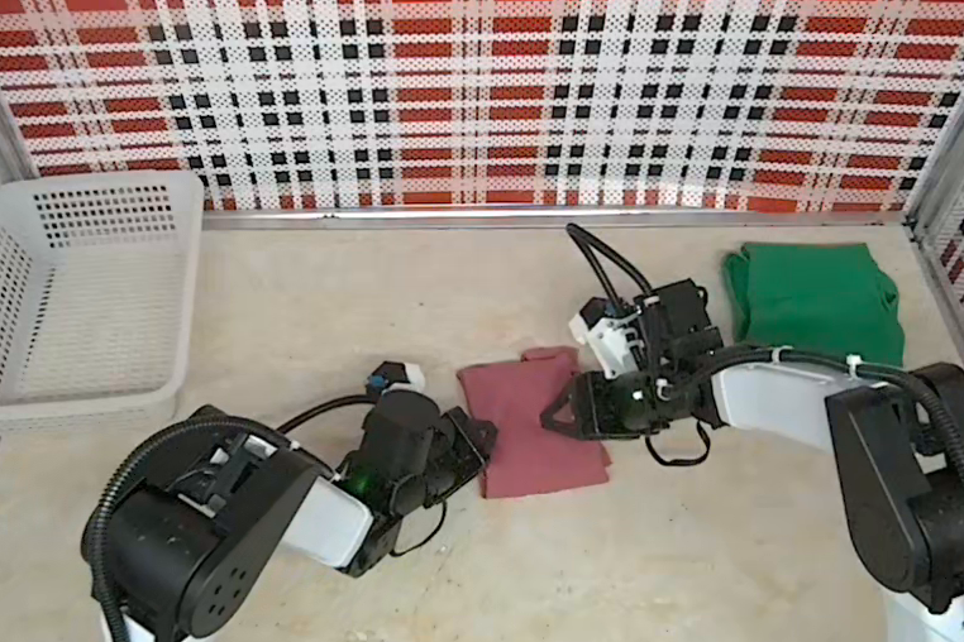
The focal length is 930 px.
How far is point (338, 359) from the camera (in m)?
1.10
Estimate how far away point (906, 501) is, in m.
0.56
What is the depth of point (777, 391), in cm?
68.6
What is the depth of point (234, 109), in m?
1.16
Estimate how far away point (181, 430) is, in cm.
56.7
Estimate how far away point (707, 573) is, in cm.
93.0
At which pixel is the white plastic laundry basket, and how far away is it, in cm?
(70, 301), 115.0 cm
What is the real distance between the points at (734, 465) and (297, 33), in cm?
69.0
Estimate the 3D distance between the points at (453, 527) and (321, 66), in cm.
56.2
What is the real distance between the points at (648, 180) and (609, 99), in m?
0.16
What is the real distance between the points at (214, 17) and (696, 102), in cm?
59.1
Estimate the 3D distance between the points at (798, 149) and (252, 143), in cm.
71.1
